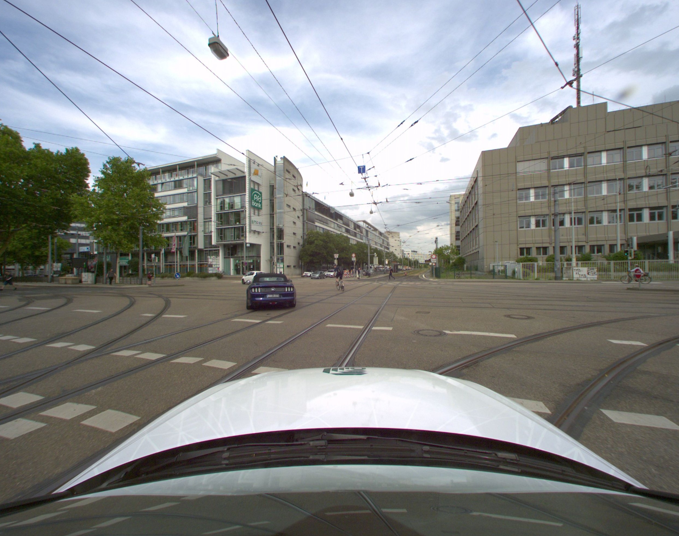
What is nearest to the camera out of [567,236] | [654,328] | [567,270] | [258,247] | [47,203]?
[654,328]

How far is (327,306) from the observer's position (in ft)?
35.7

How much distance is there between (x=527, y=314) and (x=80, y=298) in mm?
23127

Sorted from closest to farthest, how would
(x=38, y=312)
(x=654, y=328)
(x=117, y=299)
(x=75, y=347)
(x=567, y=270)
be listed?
(x=75, y=347) → (x=654, y=328) → (x=38, y=312) → (x=117, y=299) → (x=567, y=270)

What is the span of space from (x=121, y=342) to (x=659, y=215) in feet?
220

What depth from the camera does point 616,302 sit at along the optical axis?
10828mm

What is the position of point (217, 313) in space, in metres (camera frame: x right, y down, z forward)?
(-4.34, 1.61, 9.42)

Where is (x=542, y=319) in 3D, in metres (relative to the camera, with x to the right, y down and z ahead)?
(5.82, 1.46, 7.57)

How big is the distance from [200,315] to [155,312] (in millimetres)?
2387

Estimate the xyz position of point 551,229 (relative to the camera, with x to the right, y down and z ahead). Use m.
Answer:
(34.46, -6.22, 42.78)

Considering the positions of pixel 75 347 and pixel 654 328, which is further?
pixel 654 328

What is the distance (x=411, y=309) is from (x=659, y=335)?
19.1ft

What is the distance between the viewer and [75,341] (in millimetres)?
6023

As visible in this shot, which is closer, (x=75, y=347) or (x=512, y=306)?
(x=75, y=347)

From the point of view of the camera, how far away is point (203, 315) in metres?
8.99

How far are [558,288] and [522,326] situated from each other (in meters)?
15.1

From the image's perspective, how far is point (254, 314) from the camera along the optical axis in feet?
30.2

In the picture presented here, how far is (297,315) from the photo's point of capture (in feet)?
28.9

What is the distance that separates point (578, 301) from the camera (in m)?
11.3

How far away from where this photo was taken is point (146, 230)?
31.9m

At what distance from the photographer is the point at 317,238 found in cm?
5815

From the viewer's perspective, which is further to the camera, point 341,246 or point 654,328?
point 341,246

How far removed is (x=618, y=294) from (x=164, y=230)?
73.3 m
